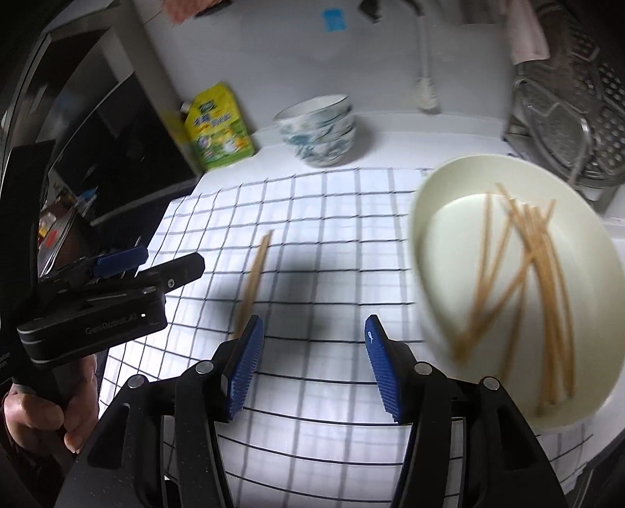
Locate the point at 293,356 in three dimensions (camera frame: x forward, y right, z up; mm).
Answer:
(224, -20, -89)

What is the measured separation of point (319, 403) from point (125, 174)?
645 mm

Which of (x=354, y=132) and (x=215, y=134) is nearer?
(x=354, y=132)

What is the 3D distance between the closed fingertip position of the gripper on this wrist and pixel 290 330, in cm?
11.7

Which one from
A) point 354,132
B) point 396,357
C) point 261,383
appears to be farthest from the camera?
point 354,132

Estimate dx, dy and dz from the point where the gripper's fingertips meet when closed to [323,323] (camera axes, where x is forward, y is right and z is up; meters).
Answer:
(0.107, 0.009, -0.021)

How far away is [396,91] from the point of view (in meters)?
0.337

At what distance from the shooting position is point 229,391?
0.069 m

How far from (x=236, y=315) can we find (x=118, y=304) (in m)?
0.188

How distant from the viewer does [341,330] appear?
0.228m

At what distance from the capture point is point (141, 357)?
0.843ft

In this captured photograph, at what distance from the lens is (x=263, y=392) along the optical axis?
0.209 metres

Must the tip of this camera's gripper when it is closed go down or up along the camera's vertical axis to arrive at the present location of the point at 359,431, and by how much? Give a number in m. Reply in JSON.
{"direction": "down", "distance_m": 0.108}

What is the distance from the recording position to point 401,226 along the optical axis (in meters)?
0.277

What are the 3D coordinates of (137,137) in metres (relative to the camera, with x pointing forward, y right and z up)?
(0.350, -0.372, 0.272)

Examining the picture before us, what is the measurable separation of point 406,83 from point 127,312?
0.494 m

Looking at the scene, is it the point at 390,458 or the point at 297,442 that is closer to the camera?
the point at 390,458

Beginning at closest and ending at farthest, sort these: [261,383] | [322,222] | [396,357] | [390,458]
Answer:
[396,357]
[390,458]
[261,383]
[322,222]

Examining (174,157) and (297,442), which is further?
(174,157)

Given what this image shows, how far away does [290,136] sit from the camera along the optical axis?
12.49 inches

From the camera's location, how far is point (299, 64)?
315 millimetres

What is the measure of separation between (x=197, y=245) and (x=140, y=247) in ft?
0.526

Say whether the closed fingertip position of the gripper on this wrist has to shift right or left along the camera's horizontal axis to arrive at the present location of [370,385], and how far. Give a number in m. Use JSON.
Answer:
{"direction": "right", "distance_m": 0.050}

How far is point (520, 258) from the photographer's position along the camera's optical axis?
190 millimetres

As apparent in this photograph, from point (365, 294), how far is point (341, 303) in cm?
2.7

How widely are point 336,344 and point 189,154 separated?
47.4cm

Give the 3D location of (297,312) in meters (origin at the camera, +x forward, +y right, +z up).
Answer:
(0.249, -0.017, -0.048)
